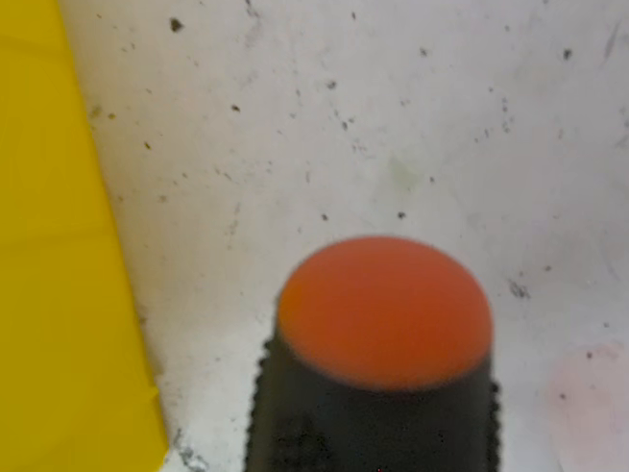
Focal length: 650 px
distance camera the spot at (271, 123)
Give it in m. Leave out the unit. 0.164
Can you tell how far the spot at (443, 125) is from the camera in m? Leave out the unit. 0.152
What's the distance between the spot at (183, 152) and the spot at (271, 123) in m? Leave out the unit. 0.025
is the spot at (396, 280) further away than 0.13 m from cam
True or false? False
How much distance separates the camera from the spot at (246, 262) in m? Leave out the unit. 0.172
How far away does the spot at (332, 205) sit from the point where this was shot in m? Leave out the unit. 0.163
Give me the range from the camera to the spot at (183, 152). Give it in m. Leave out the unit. 0.172
